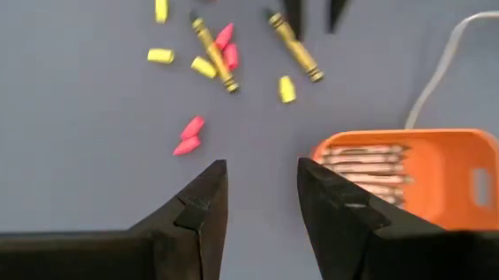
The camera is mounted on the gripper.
Input: How far up or down in the gripper frame must the TCP shift to be aligned with the yellow crayon near (x=278, y=22)?
A: up 2.1 inches B: down 2.1 inches
Output: A
Input: Compute the distance along the gripper's forward axis from the finger tips to the orange tray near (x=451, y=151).
A: 5.9 inches B: 2.8 inches C: 12.3 inches D: 1.4 inches
Output: A
Input: How far ahead of the fingertips, in the direction they point, is the yellow crayon near (x=278, y=22)?
A: 4.5 inches B: 8.3 inches C: 15.4 inches D: 28.5 inches
Output: B
Input: how much do we shift the wrist sideways to center the fingers on the orange tray
A: left 7.7 inches B: right 7.7 inches
Output: B
Input: How far sideways must you move the gripper to be aligned with the yellow crayon near (x=278, y=22)?
A: right 1.3 inches B: left 1.3 inches
Output: A
